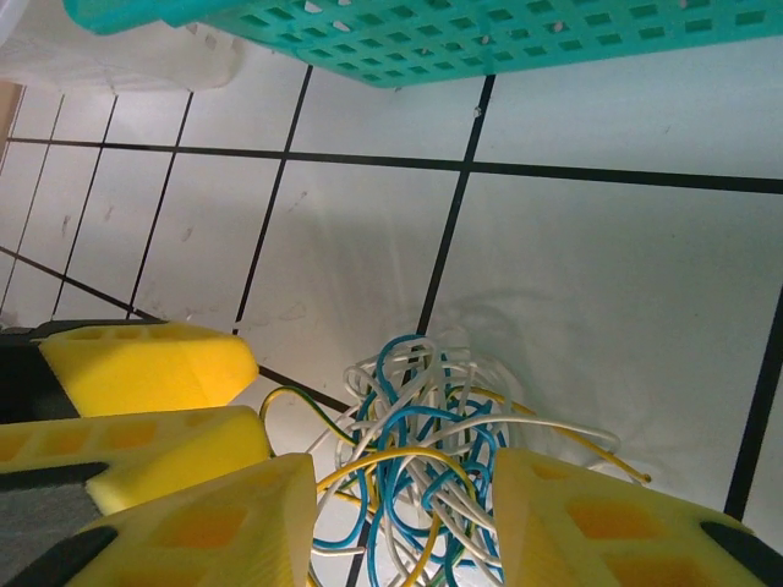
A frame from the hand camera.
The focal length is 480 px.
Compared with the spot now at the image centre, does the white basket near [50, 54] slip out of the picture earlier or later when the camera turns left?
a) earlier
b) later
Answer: b
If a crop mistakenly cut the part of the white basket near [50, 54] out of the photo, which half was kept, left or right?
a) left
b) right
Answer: b
